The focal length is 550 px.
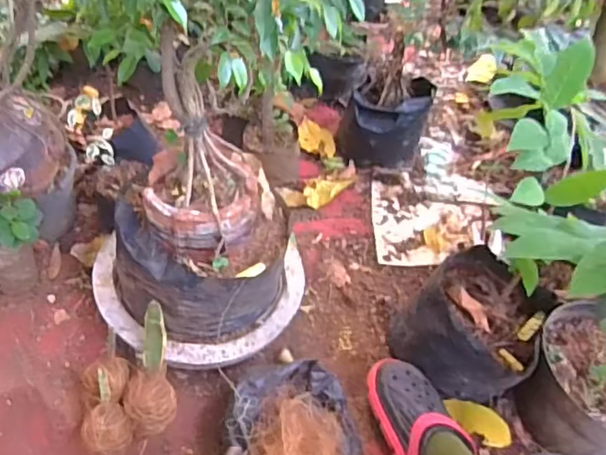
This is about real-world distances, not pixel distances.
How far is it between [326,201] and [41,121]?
616mm

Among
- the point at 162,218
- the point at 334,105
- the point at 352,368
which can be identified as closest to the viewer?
the point at 162,218

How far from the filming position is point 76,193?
1.16m

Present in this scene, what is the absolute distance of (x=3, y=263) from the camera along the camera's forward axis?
94.2 centimetres

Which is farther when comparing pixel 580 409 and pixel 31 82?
pixel 31 82

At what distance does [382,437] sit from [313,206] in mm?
484

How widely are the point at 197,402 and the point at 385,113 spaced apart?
716 mm

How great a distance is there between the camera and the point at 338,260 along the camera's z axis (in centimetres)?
112.6

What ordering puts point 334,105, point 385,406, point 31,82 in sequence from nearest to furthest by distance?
1. point 385,406
2. point 31,82
3. point 334,105

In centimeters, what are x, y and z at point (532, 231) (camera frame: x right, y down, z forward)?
(25.8, 0.1, 71.7)

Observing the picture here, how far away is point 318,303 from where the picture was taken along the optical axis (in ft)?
3.45

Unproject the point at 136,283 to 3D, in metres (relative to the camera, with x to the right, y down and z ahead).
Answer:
(-0.271, 0.091, 0.867)

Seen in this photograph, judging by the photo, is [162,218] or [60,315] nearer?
[162,218]

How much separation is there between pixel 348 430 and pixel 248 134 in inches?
24.81

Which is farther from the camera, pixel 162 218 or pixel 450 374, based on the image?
pixel 450 374

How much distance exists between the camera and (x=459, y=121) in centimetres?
147.6

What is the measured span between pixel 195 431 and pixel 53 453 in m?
0.22

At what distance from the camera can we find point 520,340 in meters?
0.90

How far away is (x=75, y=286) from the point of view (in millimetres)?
1017

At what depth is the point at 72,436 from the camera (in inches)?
33.05

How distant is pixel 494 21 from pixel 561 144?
23.21 inches

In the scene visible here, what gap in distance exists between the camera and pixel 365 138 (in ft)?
4.16

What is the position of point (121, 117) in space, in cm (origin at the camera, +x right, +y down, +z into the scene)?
(-41.4, -25.1, 118.8)
